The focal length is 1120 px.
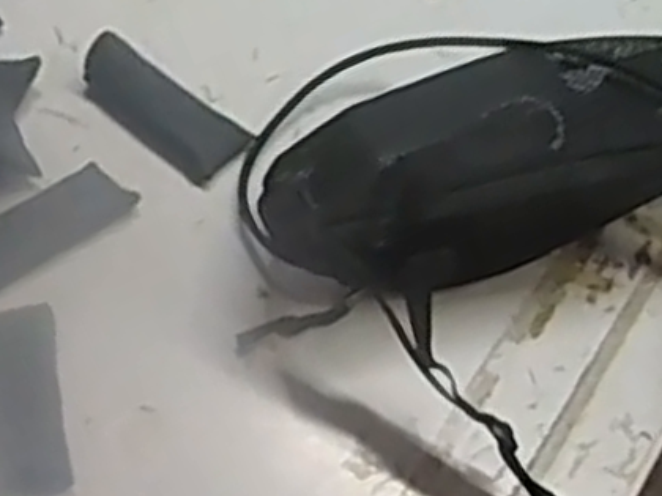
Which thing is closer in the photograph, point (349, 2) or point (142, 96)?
point (142, 96)

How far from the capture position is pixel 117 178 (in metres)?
0.64

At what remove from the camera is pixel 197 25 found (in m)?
0.73

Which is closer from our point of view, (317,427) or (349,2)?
(317,427)

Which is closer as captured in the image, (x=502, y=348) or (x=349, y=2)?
(x=502, y=348)

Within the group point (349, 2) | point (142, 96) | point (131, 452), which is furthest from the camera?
point (349, 2)

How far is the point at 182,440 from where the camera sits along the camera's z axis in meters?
0.56

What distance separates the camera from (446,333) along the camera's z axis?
23.34 inches

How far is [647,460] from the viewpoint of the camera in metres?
0.55

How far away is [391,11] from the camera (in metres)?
0.73

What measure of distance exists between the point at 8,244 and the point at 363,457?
225mm

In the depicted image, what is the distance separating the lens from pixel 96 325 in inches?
23.30

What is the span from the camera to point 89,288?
0.61 metres

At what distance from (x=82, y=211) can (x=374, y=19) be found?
0.746 ft

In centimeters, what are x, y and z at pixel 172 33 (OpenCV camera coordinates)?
(-9.8, -13.2, 72.3)

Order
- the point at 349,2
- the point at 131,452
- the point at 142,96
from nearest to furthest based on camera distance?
the point at 131,452 < the point at 142,96 < the point at 349,2

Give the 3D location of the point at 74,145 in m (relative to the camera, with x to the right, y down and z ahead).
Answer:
(-0.144, -0.057, 0.656)

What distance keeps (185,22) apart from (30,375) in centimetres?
26.8

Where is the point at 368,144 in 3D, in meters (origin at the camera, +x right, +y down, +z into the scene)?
(0.020, -0.053, 0.581)

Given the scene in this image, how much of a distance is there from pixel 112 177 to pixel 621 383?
0.30 meters

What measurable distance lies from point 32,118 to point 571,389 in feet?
1.14

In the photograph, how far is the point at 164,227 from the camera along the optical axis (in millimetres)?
629

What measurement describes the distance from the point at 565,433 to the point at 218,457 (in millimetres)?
174
